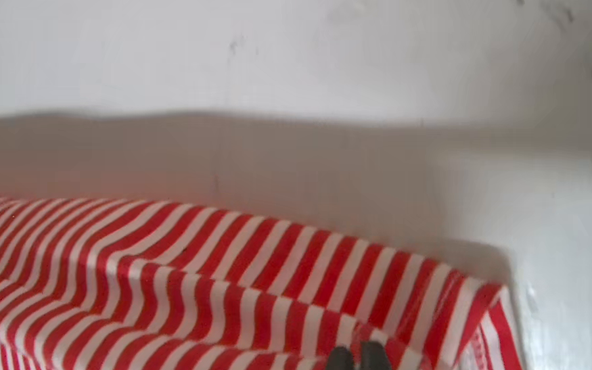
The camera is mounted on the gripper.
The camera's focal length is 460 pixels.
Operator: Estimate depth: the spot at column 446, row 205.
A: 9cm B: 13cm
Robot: B: 13cm
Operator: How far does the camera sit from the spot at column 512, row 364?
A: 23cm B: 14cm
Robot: B: 14cm
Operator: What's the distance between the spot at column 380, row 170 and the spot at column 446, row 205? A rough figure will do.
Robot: 2cm
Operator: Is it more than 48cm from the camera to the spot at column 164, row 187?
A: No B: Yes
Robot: A: No
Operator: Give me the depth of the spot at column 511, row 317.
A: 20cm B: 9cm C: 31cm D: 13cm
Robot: D: 13cm
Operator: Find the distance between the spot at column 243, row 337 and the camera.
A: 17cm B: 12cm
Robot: A: 17cm
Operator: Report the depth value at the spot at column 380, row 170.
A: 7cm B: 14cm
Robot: B: 14cm
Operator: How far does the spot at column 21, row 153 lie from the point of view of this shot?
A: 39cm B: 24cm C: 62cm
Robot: B: 24cm
